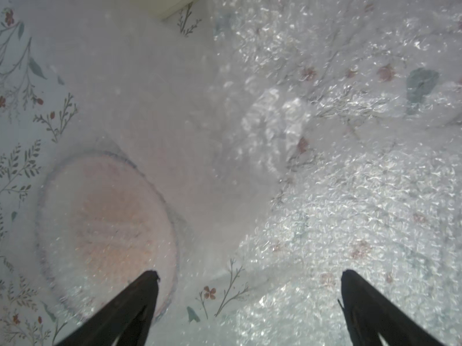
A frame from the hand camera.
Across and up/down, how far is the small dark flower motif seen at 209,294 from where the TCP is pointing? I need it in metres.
0.04 m to the left, then 0.10 m down

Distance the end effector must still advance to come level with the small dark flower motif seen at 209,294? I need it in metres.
0.06 m

